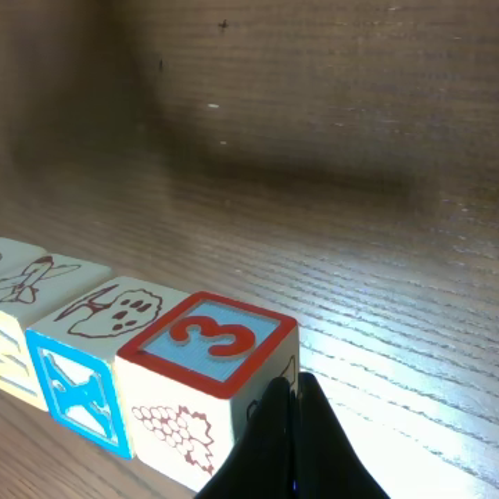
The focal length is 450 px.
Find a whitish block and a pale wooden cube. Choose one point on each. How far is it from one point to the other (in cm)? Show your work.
Whitish block: at (76, 338), depth ≈ 10.3 cm
Pale wooden cube: at (198, 365), depth ≈ 9.2 cm
Difference in the image plane ≈ 3.0 cm
Depth difference = 10.3 - 9.2 = 1.1 cm
Total distance = √(difference in the image plane² + depth difference²) = √(3.0² + 1.1²) = 3.2 cm
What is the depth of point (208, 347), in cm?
9.8
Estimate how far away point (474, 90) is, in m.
0.156
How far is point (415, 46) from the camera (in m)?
0.164
